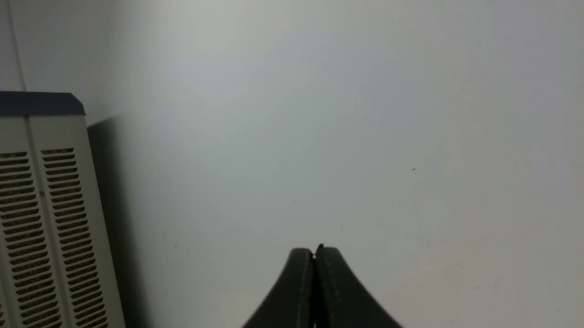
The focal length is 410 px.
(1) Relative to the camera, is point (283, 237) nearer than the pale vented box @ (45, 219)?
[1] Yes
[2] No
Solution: [1] Yes
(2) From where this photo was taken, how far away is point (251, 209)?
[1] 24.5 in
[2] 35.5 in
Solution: [2] 35.5 in
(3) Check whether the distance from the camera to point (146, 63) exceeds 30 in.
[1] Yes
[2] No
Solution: [1] Yes
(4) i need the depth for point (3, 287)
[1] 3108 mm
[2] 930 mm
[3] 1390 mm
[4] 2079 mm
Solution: [2] 930 mm
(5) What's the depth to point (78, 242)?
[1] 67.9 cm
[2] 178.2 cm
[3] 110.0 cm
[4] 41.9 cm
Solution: [3] 110.0 cm
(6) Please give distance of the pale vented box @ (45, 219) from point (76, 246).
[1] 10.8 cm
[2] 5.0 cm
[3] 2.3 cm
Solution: [1] 10.8 cm
